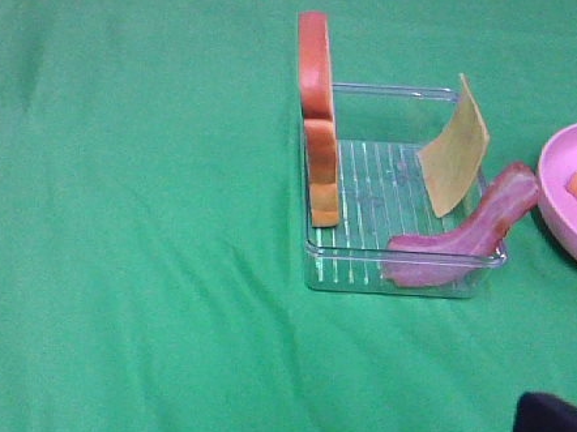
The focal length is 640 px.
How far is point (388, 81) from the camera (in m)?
0.64
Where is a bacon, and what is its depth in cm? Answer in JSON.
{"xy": [514, 191], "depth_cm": 42.8}
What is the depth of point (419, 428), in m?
0.40
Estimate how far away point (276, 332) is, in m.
0.44
